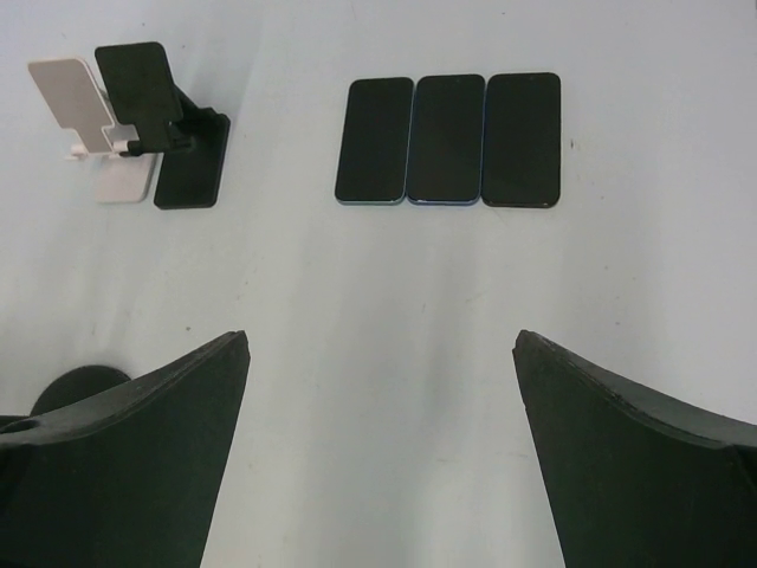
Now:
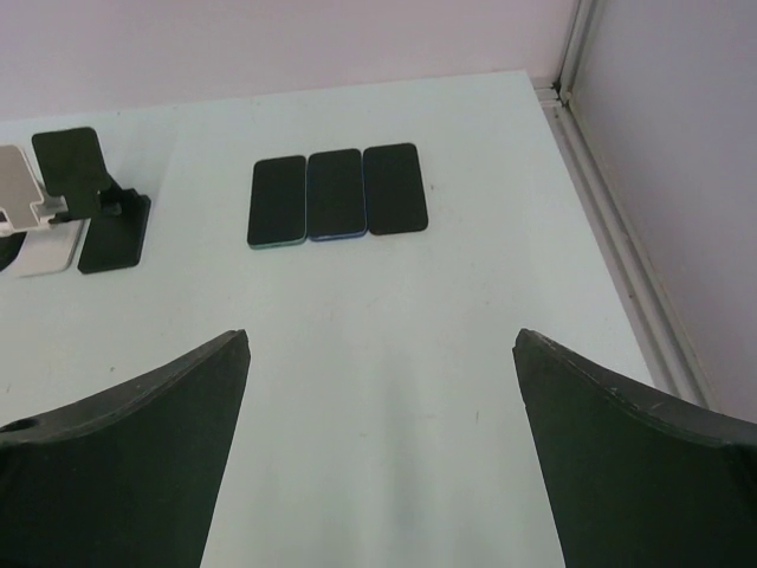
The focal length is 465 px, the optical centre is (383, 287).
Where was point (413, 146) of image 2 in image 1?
[556, 77]
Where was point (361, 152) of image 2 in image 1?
[485, 80]
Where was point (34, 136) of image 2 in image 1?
[98, 50]
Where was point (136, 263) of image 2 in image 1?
[213, 203]
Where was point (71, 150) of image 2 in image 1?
[138, 72]
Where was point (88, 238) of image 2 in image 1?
[163, 166]
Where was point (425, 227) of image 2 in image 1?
[554, 203]
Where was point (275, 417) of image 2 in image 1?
[349, 417]
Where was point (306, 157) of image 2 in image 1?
[415, 82]
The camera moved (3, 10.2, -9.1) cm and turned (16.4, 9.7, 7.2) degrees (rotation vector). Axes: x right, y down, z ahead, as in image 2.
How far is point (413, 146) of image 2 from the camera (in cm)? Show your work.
Same point in image 1: (556, 77)
Lens distortion: small
Corrected for the turn = (556, 77) rotated by (-16.4, -9.7, -7.2) degrees = (444, 215)
Parallax in y = 215 − 146 = 69 px
Pixels from centre = 215 − 287 = -72 px
Depth = (focal length × move down − pixels from centre × move ahead) / parallax = (465 × 10.2 − (-72) × (-9.1)) / 69 = (4743 − 655.2) / 69 = 4087.8 / 69 = 59.2 cm
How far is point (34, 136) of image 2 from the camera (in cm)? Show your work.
Same point in image 1: (98, 50)
Lens distortion: small
Corrected for the turn = (98, 50) rotated by (-16.4, -9.7, -7.2) degrees = (-11, 223)
Parallax in y = 223 − 136 = 87 px
Pixels from centre = 223 − 287 = -64 px
Depth = (focal length × move down − pixels from centre × move ahead) / parallax = (465 × 10.2 − (-64) × (-9.1)) / 87 = (4743 − 582.4) / 87 = 4160.6 / 87 = 47.8 cm
